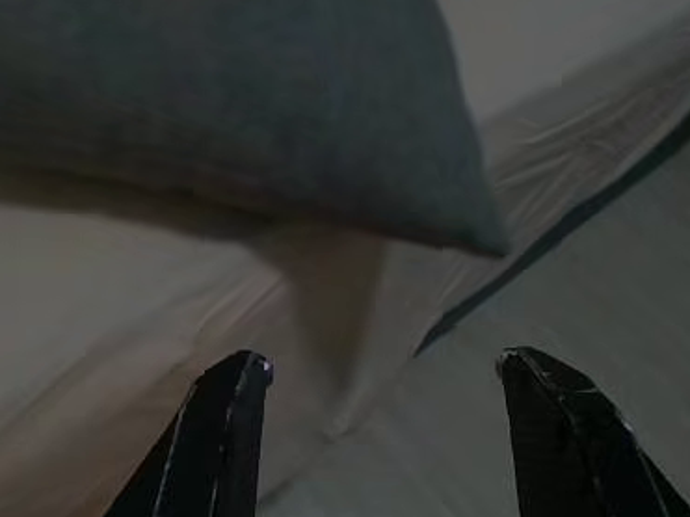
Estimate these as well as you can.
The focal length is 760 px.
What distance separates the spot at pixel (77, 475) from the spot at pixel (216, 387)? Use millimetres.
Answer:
Straight line: 363 mm.
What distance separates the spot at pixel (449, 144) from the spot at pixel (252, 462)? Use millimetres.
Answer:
Straight line: 284 mm.
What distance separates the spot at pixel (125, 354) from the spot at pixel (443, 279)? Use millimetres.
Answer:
Straight line: 288 mm.
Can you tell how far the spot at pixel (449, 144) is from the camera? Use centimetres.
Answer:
The depth is 36.5 cm.
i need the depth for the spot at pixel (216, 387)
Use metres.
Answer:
It's roughly 0.098 m from the lens.
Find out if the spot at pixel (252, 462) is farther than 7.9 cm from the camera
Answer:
yes
